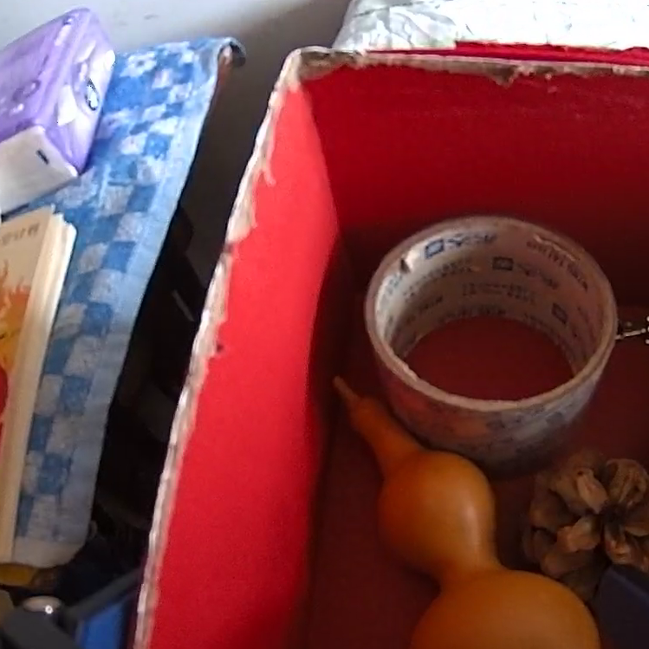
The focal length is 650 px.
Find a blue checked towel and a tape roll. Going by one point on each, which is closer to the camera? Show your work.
Blue checked towel: pixel (118, 321), depth: about 32.3 cm
Tape roll: pixel (490, 408), depth: about 19.3 cm
Compare the depths: 19.3 < 32.3
Answer: tape roll
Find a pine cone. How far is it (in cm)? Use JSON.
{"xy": [599, 512], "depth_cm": 19.6}
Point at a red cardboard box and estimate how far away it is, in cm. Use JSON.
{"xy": [274, 373], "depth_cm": 17.7}
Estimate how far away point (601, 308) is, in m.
0.208
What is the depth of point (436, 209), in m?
0.233
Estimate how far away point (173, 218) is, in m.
0.365
